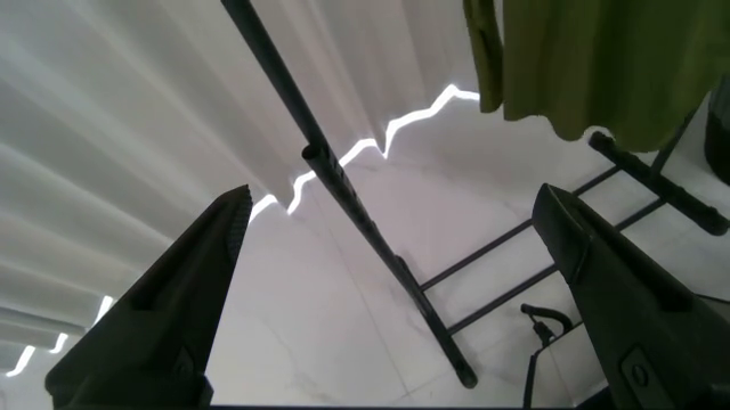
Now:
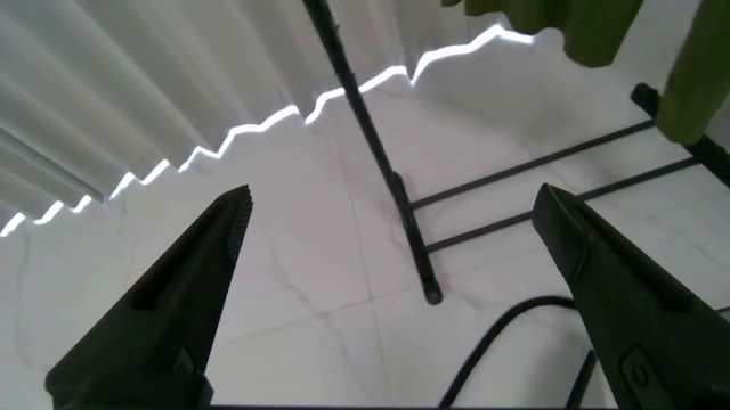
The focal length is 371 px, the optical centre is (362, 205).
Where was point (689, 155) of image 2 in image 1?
[656, 196]
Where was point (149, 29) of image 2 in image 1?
[114, 162]
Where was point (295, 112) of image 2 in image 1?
[274, 201]
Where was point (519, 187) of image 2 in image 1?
[520, 250]
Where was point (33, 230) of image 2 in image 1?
[7, 385]
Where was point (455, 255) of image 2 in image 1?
[478, 332]
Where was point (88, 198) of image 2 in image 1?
[64, 336]
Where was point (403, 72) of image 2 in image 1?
[372, 144]
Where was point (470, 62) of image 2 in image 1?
[434, 124]
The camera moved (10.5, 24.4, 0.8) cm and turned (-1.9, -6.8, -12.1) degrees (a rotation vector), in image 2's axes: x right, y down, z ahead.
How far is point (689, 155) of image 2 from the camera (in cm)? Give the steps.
In image 1: (656, 196)
Lens distortion: small
Without the rotation = (656, 196) rotated by (1.9, 6.8, 12.1) degrees = (731, 256)
Disparity in y = 256 − 155 = 101 px
Pixels from centre = 256 − 205 = 51 px
Depth = (focal length × move down − pixels from centre × move ahead) / disparity = (371 × 24.4 − 51 × 0.8) / 101 = (9052.4 − 40.8) / 101 = 9011.6 / 101 = 89.2 cm
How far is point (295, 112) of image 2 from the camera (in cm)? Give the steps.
In image 1: (274, 201)
Lens distortion: small
Without the rotation = (274, 201) rotated by (1.9, 6.8, 12.1) degrees = (323, 176)
Disparity in y = 176 − 112 = 64 px
Pixels from centre = 176 − 205 = -29 px
Depth = (focal length × move down − pixels from centre × move ahead) / disparity = (371 × 24.4 − (-29) × 0.8) / 64 = (9052.4 − (-23.2)) / 64 = 9075.6 / 64 = 141.8 cm
